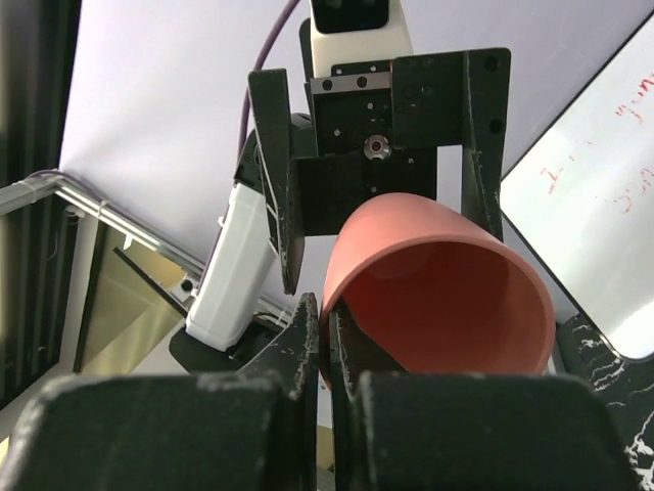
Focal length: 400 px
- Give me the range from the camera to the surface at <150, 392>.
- 0.034 meters
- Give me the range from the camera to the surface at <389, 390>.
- 0.033 meters
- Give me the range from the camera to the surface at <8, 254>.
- 2.455 meters
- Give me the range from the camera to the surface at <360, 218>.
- 0.163 meters
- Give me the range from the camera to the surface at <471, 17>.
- 0.505 meters
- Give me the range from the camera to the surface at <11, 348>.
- 2.948 meters
